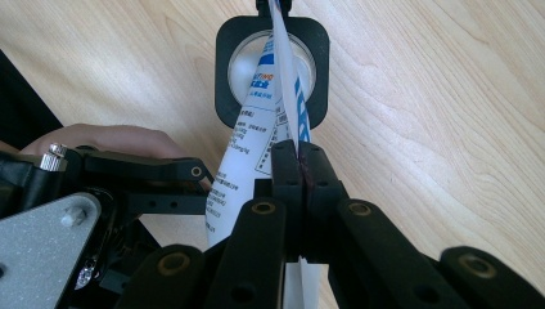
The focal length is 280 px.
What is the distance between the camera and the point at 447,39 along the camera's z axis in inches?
10.20

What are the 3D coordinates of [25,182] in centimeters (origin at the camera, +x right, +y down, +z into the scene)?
(-9.5, 1.1, 10.7)

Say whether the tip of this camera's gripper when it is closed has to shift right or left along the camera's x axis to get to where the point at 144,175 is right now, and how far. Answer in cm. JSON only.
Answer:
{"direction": "left", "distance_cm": 7.1}

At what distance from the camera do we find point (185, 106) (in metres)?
0.261

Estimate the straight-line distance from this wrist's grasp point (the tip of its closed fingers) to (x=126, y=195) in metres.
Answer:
0.083

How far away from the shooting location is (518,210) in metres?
0.269

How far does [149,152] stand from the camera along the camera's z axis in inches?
6.79

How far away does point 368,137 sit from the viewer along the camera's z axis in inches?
10.37

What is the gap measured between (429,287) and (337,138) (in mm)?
220

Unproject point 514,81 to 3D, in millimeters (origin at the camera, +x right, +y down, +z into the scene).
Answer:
(229, -68, 262)

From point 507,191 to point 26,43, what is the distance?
475 millimetres

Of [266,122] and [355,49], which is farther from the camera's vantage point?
[355,49]

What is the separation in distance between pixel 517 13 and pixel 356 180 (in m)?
0.214

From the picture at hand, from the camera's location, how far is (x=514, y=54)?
0.260 m

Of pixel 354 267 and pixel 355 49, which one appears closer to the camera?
pixel 354 267

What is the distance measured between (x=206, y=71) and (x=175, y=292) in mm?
237

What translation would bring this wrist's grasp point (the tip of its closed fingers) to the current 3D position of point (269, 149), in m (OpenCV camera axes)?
(-0.010, -0.009, 0.016)

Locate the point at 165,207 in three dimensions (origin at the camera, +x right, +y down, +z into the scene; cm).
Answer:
(-5.4, 2.7, 14.0)

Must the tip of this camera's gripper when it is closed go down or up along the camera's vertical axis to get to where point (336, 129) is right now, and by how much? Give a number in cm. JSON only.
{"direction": "up", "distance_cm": 3.0}

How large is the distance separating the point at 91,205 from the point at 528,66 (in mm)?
360

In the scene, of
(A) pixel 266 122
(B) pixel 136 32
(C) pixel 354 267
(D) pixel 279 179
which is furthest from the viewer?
(B) pixel 136 32

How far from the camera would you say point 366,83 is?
10.27 inches

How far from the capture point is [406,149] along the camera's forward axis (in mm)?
264

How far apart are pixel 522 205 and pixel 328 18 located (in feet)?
0.847

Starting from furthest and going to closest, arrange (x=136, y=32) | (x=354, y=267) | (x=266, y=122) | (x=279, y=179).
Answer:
1. (x=136, y=32)
2. (x=266, y=122)
3. (x=279, y=179)
4. (x=354, y=267)

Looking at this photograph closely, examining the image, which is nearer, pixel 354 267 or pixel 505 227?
pixel 354 267

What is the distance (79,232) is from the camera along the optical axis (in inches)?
3.76
